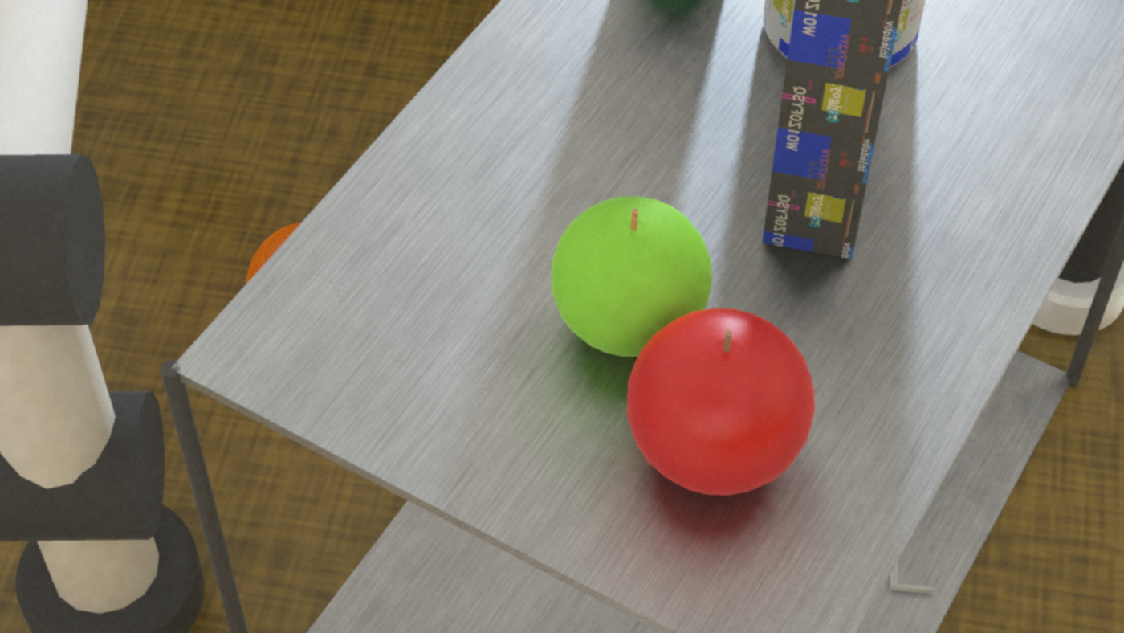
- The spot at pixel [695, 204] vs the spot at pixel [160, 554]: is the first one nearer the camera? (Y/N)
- Y
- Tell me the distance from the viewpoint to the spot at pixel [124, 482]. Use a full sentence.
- Seen from the camera, the spot at pixel [124, 482] lies at a depth of 93.0 centimeters.
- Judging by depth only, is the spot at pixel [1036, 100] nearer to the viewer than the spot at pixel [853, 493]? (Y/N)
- N
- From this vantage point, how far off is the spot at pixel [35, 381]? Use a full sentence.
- The spot at pixel [35, 381] is at a depth of 86.5 centimeters.
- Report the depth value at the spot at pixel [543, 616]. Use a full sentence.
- The range from the camera to the spot at pixel [543, 616] is 105.8 centimeters.
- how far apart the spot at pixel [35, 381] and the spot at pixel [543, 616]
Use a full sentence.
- The vector from the spot at pixel [35, 381] to the spot at pixel [543, 616] has a length of 32.7 centimeters.
